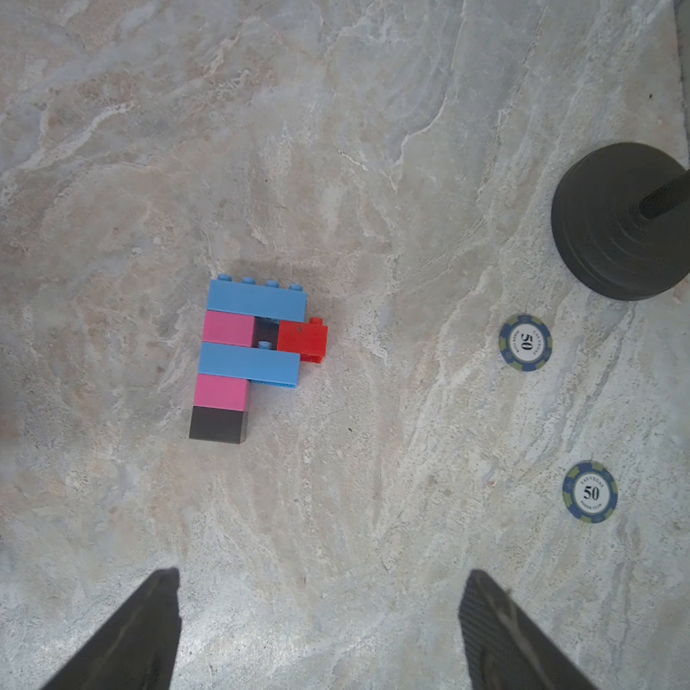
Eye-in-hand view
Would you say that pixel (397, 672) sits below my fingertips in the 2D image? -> Yes.
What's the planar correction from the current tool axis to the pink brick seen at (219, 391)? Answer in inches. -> To line the gripper up with the pink brick seen at (219, 391) in its own frame, it should move 2.5 in left and 1.4 in down.
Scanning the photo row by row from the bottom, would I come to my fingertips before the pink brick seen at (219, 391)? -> Yes.
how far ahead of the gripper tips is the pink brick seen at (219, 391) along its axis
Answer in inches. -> Along the gripper's pointing direction, the pink brick seen at (219, 391) lies ahead of the fingertips by 5.9 in.
